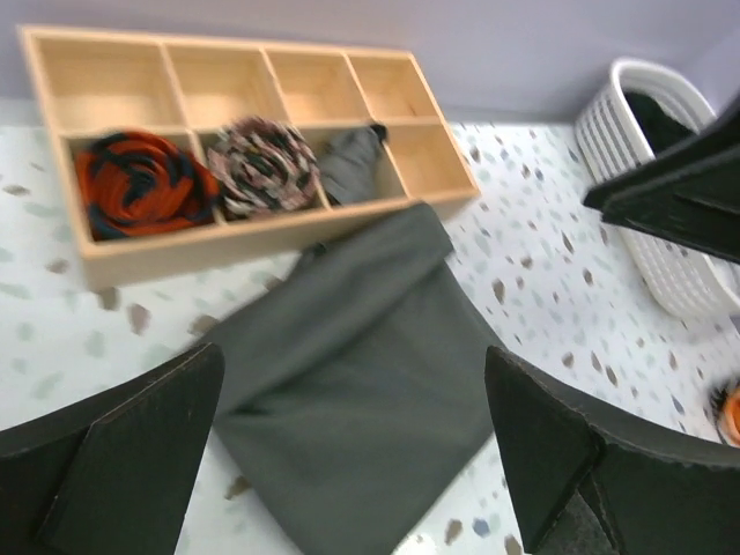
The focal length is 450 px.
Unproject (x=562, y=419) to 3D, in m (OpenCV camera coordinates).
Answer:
(0.037, 0.027, 0.088)

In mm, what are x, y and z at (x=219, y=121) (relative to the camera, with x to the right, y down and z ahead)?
(-127, -128, 360)

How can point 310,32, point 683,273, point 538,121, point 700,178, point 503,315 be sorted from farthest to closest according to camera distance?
point 538,121 > point 683,273 > point 503,315 > point 310,32 > point 700,178

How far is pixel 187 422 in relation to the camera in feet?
0.39

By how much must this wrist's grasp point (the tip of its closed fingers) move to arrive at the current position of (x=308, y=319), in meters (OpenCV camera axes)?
(-0.036, 0.000, 0.140)

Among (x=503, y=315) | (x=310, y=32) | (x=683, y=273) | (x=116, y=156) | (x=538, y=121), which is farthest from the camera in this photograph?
(x=538, y=121)

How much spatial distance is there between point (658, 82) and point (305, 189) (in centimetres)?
58.4

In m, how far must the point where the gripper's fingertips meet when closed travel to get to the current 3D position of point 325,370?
0.16

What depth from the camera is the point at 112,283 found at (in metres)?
0.29

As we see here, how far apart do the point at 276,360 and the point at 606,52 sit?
1.784 feet

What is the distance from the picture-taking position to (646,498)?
0.06 m

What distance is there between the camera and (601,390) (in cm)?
45.4

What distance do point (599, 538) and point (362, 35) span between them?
0.41 m

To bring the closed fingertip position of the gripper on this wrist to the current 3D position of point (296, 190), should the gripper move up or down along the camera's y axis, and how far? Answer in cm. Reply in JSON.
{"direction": "up", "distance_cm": 8.6}

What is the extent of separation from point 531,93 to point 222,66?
38.9cm

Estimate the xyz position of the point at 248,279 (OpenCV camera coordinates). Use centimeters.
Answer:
(-9.6, -0.2, 33.3)

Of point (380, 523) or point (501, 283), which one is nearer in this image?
point (380, 523)

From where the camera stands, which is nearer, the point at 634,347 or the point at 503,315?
the point at 503,315

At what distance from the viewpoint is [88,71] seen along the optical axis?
29.9 cm

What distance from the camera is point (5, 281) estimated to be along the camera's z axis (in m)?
0.27

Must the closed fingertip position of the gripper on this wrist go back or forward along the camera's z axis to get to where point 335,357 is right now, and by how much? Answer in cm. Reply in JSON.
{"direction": "forward", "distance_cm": 15.5}

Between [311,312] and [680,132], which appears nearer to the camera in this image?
[311,312]

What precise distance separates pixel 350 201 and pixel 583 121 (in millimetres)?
410

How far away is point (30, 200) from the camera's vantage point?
288 mm

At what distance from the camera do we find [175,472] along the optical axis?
4.43 inches

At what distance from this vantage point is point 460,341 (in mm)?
351

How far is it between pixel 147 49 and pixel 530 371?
1.091 feet
